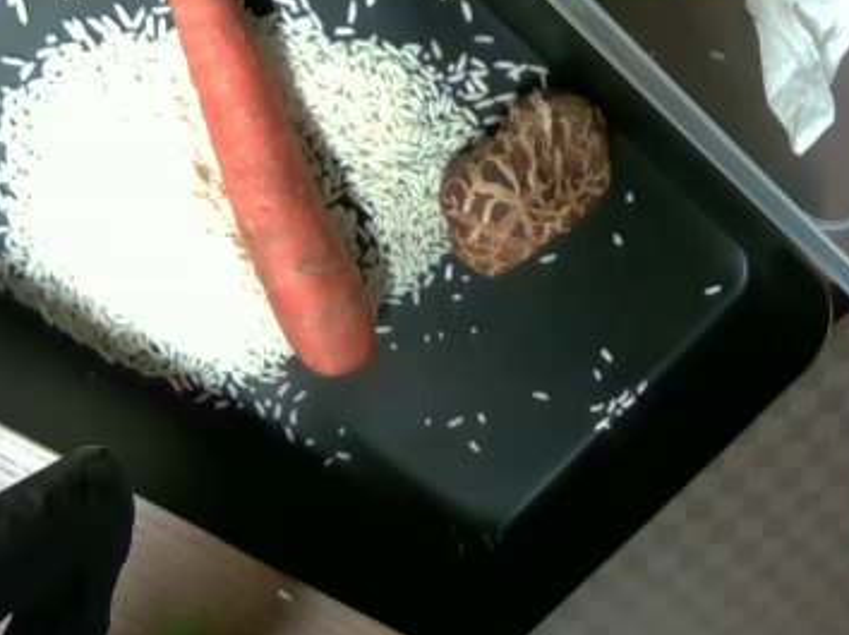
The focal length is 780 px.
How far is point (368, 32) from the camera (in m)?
0.237
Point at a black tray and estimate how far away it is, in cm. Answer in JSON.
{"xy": [449, 535], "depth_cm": 30.7}
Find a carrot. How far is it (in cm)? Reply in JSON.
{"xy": [305, 267], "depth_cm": 22.8}
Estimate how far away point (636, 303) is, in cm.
28.6
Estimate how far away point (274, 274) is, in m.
0.229
